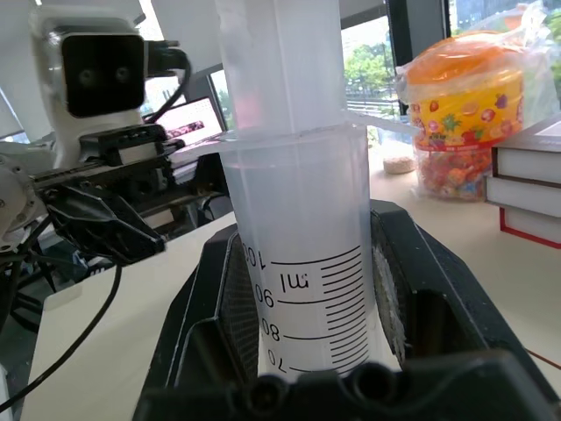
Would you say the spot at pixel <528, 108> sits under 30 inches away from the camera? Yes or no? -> Yes.
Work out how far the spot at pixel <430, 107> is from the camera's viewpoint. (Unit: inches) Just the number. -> 18
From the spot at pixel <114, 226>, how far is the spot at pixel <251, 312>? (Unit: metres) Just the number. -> 0.07
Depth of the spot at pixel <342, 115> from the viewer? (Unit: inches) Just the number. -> 3
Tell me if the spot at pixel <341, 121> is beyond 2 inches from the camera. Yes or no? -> Yes.
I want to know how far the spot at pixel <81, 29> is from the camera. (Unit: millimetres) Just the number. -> 146
